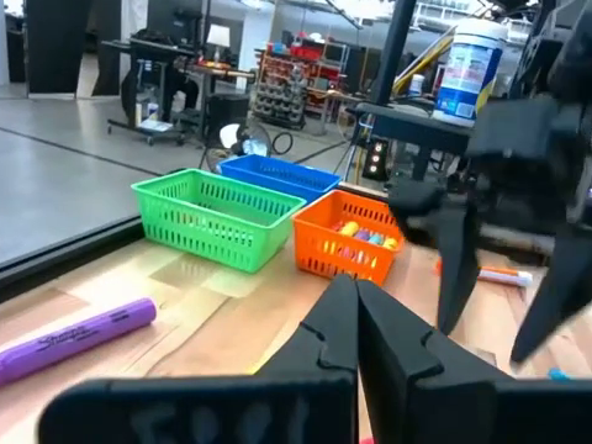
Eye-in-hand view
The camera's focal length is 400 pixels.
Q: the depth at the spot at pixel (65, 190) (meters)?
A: 2.62 metres.
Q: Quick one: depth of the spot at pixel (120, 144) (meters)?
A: 3.79 metres.
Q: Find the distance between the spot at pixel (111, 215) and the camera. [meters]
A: 2.41 metres.
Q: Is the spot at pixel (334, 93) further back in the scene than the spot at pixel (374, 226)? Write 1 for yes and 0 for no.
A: 1
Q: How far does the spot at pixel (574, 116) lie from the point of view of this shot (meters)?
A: 0.20 metres.
